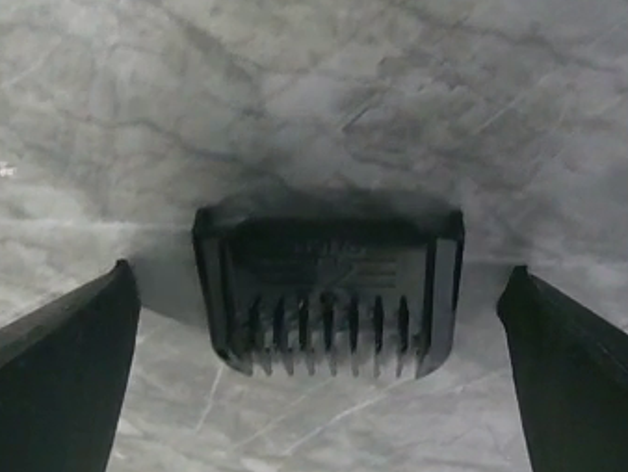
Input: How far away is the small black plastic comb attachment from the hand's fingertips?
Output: About 11 mm
